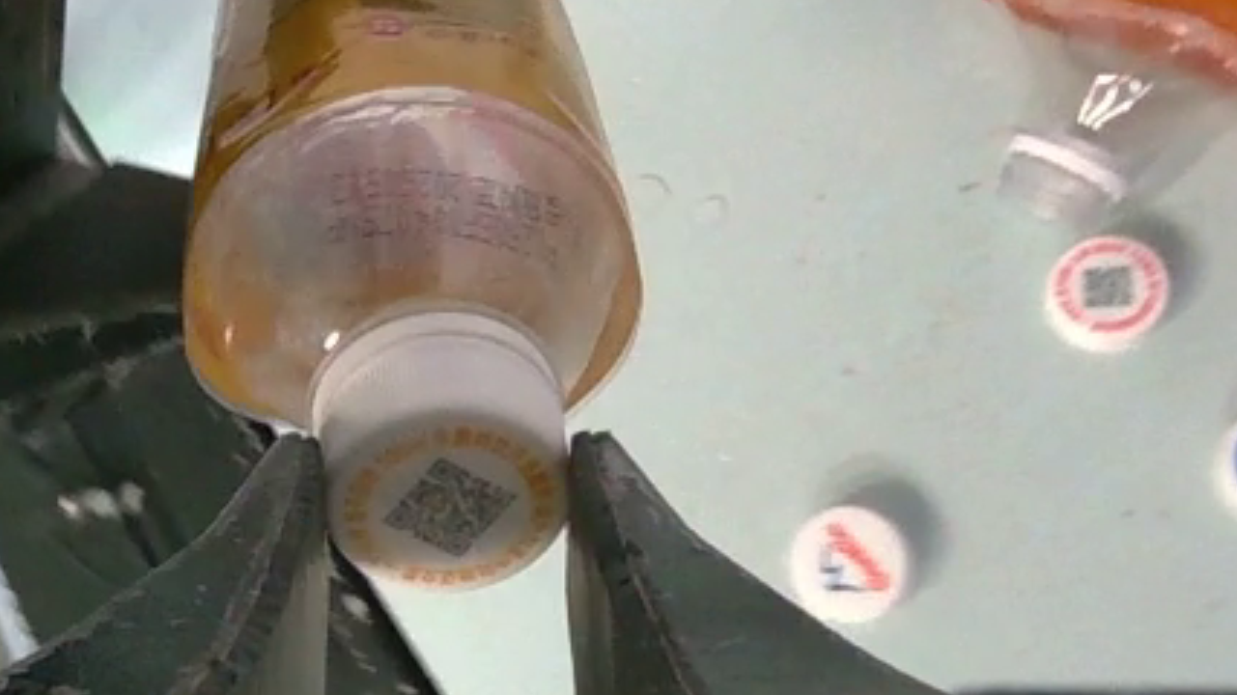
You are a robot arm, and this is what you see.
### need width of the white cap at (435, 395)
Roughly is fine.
Just about 3 cm.

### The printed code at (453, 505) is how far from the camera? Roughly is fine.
Approximately 14 cm.

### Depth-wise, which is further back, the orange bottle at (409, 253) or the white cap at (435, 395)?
That would be the orange bottle.

